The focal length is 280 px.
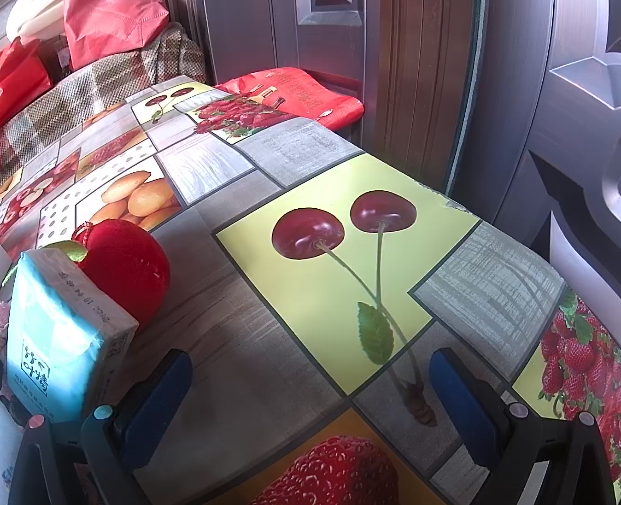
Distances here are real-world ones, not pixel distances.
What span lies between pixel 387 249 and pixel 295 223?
0.050 metres

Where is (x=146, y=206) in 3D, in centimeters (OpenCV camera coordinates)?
(-11.7, -3.4, 17.8)

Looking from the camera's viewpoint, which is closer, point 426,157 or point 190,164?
point 190,164

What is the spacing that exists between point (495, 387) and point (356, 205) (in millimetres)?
117

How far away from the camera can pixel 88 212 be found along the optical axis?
19.0 centimetres

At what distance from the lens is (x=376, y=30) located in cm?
36.5

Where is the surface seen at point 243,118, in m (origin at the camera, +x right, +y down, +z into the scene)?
(-0.065, -0.132, 0.253)

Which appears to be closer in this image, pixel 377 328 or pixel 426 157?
pixel 377 328

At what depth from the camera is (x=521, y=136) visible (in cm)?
27.1

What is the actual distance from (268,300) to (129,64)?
2.180 ft

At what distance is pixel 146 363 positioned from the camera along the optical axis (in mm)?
103

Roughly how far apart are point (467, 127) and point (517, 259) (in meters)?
0.185

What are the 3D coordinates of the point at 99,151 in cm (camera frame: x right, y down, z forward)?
(-26.9, -13.4, 27.3)

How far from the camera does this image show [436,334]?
0.104m

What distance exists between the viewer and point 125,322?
3.09 inches

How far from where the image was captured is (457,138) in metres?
0.250

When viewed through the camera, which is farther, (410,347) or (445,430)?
(410,347)

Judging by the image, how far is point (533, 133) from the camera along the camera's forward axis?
0.836 feet

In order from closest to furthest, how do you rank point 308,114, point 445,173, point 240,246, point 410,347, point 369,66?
point 410,347 → point 240,246 → point 445,173 → point 369,66 → point 308,114

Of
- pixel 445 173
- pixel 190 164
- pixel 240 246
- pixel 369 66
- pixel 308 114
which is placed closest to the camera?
pixel 240 246

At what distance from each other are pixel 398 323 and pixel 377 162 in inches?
4.67

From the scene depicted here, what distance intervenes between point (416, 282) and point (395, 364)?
0.129ft

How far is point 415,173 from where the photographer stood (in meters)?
0.323
